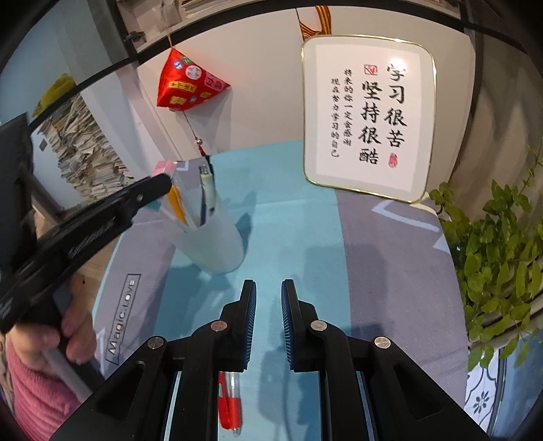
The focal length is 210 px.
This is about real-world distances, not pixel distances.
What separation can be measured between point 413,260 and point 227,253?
23.0 centimetres

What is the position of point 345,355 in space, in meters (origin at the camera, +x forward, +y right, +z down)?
(0.062, 0.027, 0.044)

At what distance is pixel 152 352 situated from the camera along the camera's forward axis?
58mm

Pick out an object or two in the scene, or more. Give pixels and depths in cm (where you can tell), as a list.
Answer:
- framed calligraphy board (368, 119): 23.2 cm
- potted plant (502, 258)
- white pen cup (217, 244): 22.3 cm

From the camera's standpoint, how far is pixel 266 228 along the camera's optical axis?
29.5 centimetres

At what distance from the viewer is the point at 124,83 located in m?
0.412

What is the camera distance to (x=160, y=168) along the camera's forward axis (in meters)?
0.174

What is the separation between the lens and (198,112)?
56.4cm

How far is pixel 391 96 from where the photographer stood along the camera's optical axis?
0.200 m

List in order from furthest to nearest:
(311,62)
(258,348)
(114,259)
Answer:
(114,259)
(311,62)
(258,348)

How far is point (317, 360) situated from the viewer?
0.068 m

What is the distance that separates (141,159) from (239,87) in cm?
47.1

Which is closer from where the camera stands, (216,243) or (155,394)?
(155,394)

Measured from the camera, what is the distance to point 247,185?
14.20 inches

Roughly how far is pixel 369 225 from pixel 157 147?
70.9cm

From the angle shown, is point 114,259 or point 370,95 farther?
point 114,259

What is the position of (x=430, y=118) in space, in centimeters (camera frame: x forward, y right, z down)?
(18.6, 21.4, -15.1)

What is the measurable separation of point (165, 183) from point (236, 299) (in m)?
0.156
